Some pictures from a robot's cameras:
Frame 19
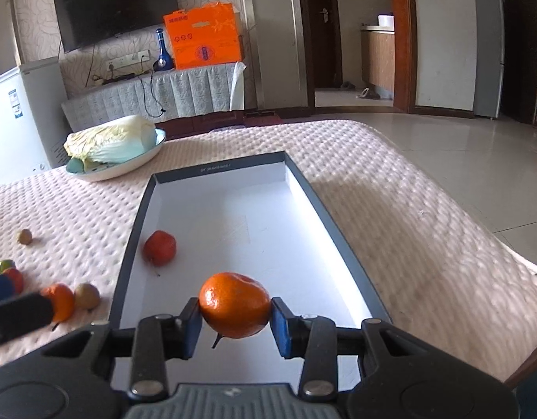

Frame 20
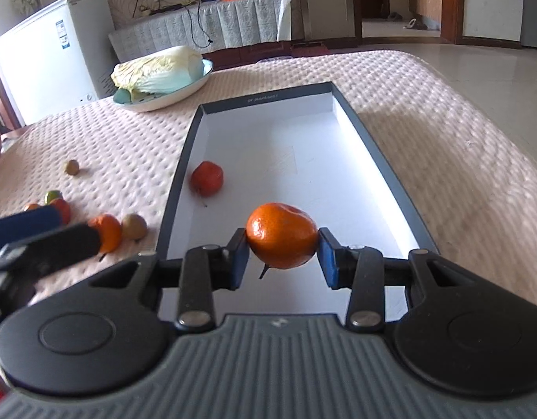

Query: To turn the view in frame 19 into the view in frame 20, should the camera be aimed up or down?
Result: down
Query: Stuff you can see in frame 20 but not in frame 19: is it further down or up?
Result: down
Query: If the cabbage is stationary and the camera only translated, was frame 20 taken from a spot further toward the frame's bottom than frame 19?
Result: yes
